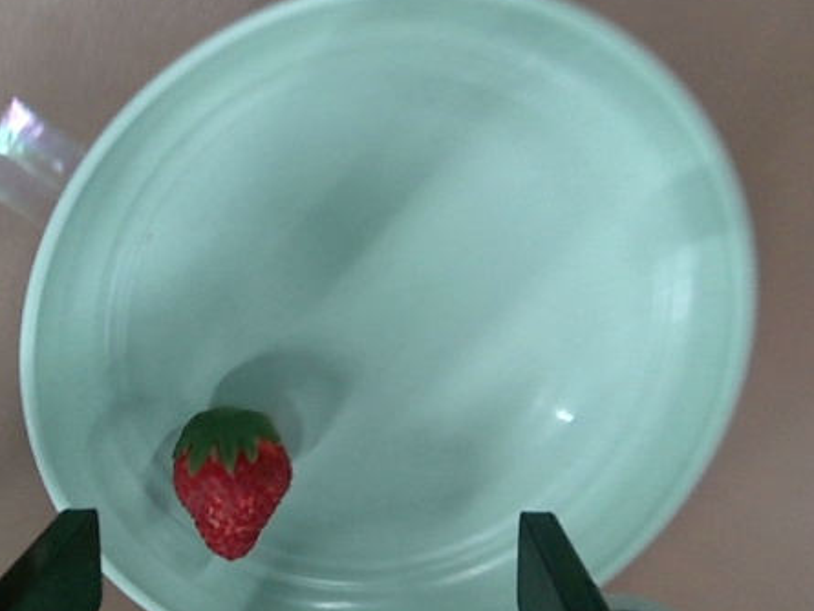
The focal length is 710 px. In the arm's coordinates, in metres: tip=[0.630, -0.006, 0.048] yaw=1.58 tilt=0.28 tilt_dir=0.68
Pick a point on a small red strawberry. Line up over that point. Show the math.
Small red strawberry: at (231, 461)
Where the gripper would land: (293, 422)
Gap right in the image ≈ -0.018 m
Gap up in the image ≈ 0.005 m (measured in the arm's xy plane; from this camera angle, the point appears below the landing spot)
Image right, in the arm's axes = (cos(yaw), sin(yaw)) = (cos(1.58), sin(1.58)) = (-0.009, 1.000)
Image up, in the arm's axes = (-sin(yaw), cos(yaw)) = (-1.000, -0.009)
Move = gap right × image right + gap up × image up = -0.018 × (-0.009, 1.000) + 0.005 × (-1.000, -0.009) = (-0.005, -0.018) m
New position = tip + move = (0.630, -0.006) + (-0.005, -0.018) = (0.625, -0.024) m
Distance to move = √((-0.005)² + (-0.018)²) = 0.019 m
Lined up before moving (within 0.02 m)? 0.019 < 0.02, so yes
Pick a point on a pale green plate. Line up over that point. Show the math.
Pale green plate: at (417, 218)
Where the gripper would land: (293, 422)
Gap right in the image ≈ 0.038 m
Gap up in the image ≈ 0.059 m
Image right, in the arm's axes = (cos(yaw), sin(yaw)) = (cos(1.58), sin(1.58)) = (-0.009, 1.000)
Image up, in the arm's axes = (-sin(yaw), cos(yaw)) = (-1.000, -0.009)
Move = gap right × image right + gap up × image up = 0.038 × (-0.009, 1.000) + 0.059 × (-1.000, -0.009) = (-0.059, 0.037) m
New position = tip + move = (0.630, -0.006) + (-0.059, 0.037) = (0.571, 0.031) m
Distance to move = √((-0.059)² + 0.037²) = 0.070 m
Lined up before moving (within 0.02 m)? 0.070 ≥ 0.02, so no
